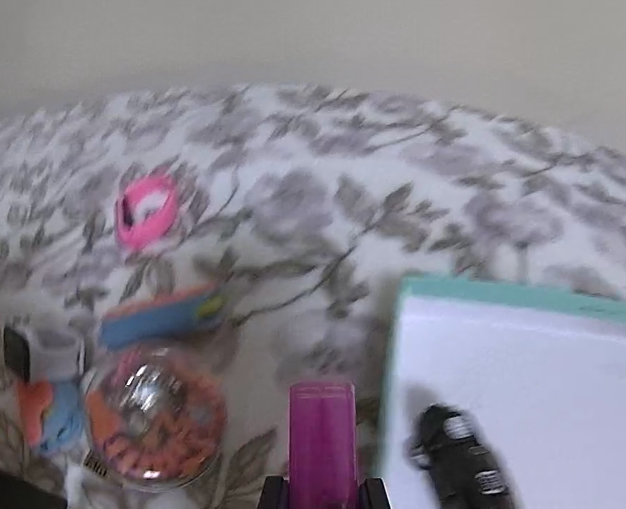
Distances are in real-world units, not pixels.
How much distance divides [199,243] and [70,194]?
0.621 feet

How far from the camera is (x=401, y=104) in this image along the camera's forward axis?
39.8 cm

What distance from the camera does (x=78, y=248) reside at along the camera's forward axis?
323mm

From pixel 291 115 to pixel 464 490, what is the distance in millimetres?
352

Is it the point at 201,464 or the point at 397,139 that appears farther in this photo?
the point at 397,139

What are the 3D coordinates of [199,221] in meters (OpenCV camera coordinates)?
(-0.082, -0.027, 0.316)

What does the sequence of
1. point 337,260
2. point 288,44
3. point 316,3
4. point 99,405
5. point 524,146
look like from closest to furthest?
1. point 99,405
2. point 337,260
3. point 524,146
4. point 316,3
5. point 288,44

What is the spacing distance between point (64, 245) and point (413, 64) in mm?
356

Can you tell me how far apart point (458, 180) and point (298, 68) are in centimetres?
23.3

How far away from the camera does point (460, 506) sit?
14.4 centimetres

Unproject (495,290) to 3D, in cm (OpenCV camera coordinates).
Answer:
(9.3, 1.5, 21.1)

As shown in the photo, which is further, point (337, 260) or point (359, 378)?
point (337, 260)

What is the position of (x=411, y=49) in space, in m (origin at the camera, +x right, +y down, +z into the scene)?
(0.092, -0.207, 0.389)

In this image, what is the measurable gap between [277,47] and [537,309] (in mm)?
375

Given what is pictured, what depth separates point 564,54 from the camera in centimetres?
32.7

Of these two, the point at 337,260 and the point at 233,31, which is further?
the point at 233,31

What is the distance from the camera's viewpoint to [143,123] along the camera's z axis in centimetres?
45.2

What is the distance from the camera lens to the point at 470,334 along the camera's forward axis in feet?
0.729

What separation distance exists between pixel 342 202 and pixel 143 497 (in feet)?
0.738

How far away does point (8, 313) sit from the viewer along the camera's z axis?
28.3 cm

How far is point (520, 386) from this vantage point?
0.198 meters

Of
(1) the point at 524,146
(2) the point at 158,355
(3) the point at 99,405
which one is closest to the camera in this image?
(3) the point at 99,405

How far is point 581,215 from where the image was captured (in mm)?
281
